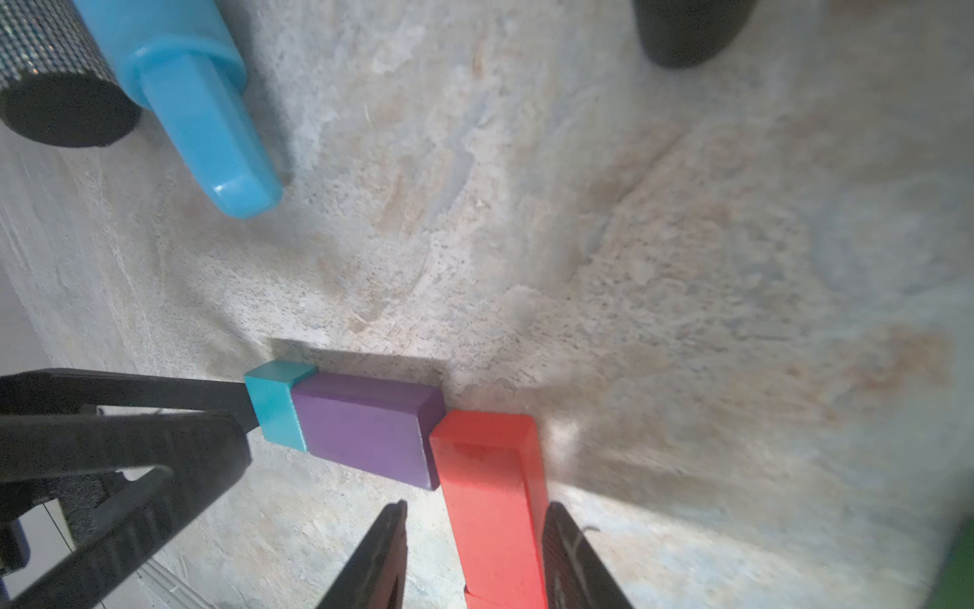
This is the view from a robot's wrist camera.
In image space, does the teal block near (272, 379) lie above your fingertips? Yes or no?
Yes.
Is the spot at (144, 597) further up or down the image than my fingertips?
The spot at (144, 597) is further down in the image.
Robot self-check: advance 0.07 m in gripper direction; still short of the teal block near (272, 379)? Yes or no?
no
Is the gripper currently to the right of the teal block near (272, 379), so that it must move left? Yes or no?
yes
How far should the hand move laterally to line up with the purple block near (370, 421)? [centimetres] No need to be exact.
From here, 4 cm to the left.
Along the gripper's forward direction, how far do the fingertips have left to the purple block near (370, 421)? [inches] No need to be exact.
I'd say 1 in.
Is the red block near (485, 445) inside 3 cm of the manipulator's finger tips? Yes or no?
yes
